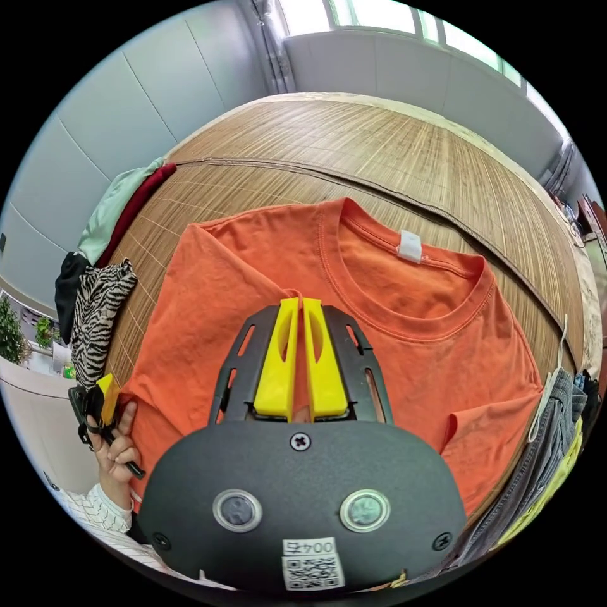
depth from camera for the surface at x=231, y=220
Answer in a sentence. The camera is 0.212 meters from the surface at x=231, y=220.
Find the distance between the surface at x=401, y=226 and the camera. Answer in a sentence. It's 0.189 meters away.
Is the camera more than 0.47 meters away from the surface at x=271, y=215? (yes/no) No.
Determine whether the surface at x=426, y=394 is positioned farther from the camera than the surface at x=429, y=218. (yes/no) No.
